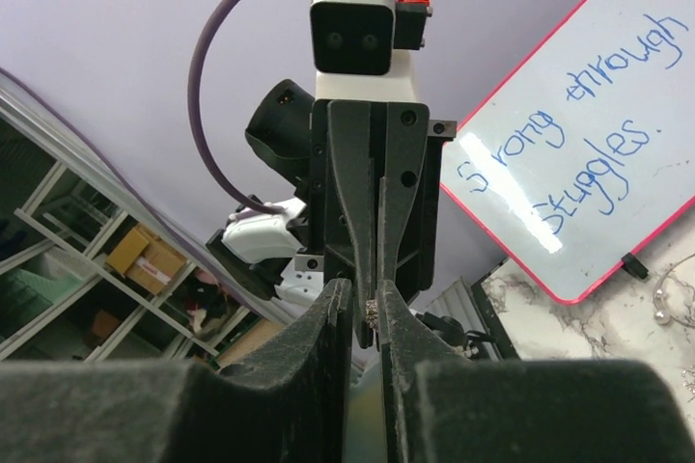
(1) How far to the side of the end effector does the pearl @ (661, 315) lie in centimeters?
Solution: Right by 31.4 centimeters.
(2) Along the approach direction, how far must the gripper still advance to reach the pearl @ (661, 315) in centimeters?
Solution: 14.0 centimeters.
